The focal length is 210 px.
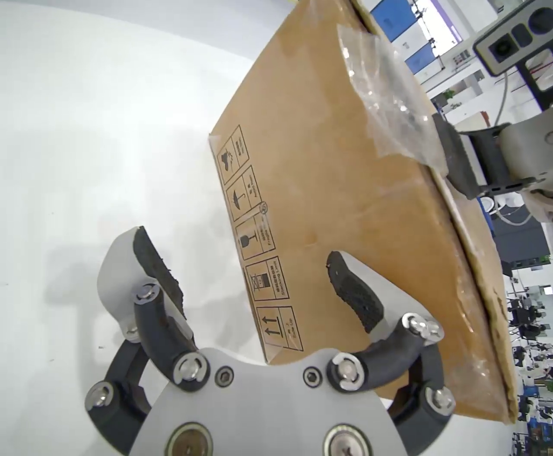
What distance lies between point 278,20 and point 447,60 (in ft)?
16.41

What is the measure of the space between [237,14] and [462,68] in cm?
580.1

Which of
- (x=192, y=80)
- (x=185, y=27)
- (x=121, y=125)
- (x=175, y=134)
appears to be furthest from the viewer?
(x=185, y=27)

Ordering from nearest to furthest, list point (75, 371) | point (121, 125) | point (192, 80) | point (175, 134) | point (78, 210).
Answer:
point (75, 371) < point (78, 210) < point (121, 125) < point (175, 134) < point (192, 80)

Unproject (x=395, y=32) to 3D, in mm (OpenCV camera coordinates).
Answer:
(2337, -3711, 3480)

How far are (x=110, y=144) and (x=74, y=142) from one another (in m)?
0.03

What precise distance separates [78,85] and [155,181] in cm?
9.5

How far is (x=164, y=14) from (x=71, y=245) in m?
1.59

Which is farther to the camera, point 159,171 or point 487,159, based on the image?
point 159,171

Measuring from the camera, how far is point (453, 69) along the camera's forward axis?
4352mm

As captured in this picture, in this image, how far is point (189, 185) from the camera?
0.665ft

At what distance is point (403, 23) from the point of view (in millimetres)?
3336

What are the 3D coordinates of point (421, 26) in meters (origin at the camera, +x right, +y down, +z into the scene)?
(2.891, -3.906, 3.466)

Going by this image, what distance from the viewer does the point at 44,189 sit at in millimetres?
122

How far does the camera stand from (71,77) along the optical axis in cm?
14.9

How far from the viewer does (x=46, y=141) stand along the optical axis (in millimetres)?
128

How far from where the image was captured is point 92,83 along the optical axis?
6.30 inches

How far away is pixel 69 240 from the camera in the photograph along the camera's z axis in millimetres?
127

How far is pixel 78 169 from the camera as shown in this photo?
14.0 cm

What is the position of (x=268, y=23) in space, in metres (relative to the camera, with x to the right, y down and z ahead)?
(0.001, -2.032, 1.884)

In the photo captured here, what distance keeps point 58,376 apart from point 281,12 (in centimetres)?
327.0

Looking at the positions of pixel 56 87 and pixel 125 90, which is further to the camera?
pixel 125 90

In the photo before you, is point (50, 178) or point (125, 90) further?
point (125, 90)
